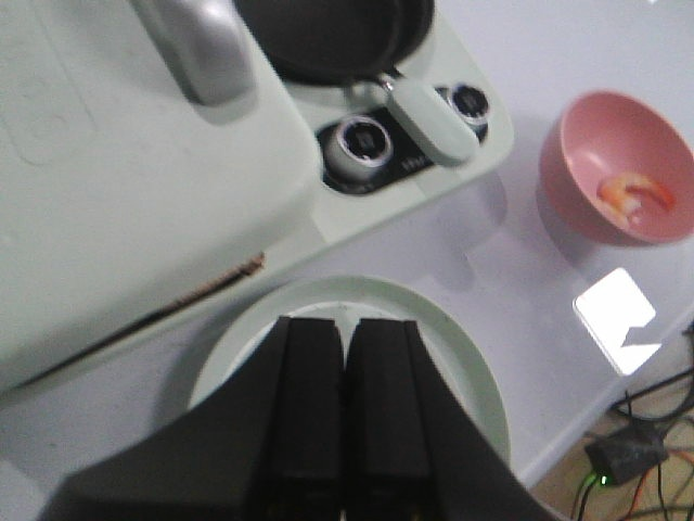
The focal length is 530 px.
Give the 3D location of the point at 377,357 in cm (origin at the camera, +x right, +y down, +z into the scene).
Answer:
(0.6, 2.2, 9.9)

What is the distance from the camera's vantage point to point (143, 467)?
65mm

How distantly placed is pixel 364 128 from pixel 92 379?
19.1cm

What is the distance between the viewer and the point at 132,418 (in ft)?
0.895

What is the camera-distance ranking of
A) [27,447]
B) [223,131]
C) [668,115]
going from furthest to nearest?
[668,115], [27,447], [223,131]

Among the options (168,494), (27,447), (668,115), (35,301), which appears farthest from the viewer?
(668,115)

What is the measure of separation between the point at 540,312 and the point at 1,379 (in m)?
0.328

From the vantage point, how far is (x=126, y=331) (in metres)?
0.229

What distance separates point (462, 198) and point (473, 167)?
0.066m

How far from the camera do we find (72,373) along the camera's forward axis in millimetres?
230

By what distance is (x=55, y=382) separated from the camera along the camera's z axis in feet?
0.744

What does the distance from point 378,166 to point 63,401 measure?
0.198 meters

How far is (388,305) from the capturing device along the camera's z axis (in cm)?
33.8

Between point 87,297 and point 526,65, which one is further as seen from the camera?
point 526,65

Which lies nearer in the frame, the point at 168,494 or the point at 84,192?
the point at 168,494

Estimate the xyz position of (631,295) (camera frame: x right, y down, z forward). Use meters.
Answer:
(0.223, 0.045, 0.424)

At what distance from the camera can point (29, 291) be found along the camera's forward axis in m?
0.179

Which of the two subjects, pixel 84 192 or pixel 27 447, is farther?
pixel 27 447

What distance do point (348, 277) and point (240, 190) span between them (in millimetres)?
131

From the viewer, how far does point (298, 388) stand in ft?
0.294

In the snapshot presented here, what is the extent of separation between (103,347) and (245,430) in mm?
175

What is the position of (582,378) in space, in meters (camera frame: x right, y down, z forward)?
(0.165, 0.098, 0.377)

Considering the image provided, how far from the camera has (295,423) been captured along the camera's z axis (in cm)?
8.1
